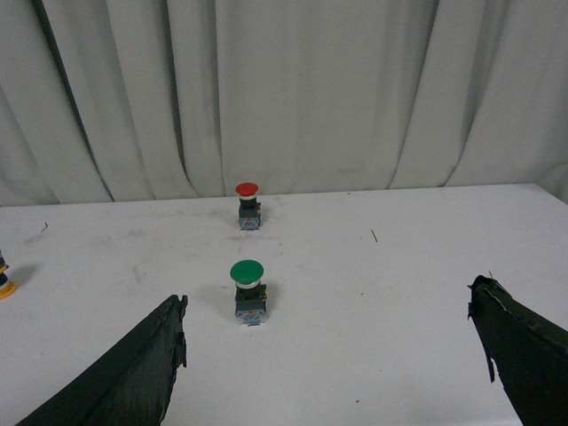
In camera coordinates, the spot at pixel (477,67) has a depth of 0.59 m.
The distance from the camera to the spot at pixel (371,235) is 0.59 m.
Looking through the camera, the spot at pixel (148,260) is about 0.55 m away.
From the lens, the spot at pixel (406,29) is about 0.56 m away.
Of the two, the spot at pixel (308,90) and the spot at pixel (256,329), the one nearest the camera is the spot at pixel (256,329).
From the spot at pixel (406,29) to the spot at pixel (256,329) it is 0.51 m.
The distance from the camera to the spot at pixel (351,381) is 0.36 m.
